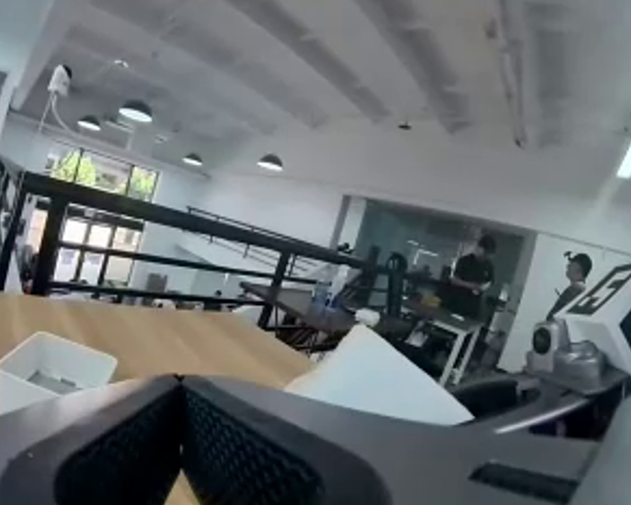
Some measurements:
The vector from the surface at [220, 118] to the surface at [339, 211] has a length of 2.74 m.
The vector from the surface at [339, 1] to the surface at [319, 35] has a length of 0.69 m.
The vector from the surface at [428, 18] to the surface at [181, 337] has a length of 3.79 m.
The depth at the surface at [313, 1] is 3.01 m.
The depth at the surface at [319, 35] is 3.63 m.
Between the surface at [339, 211] and the surface at [339, 1], the one that lies farther from the camera is the surface at [339, 211].
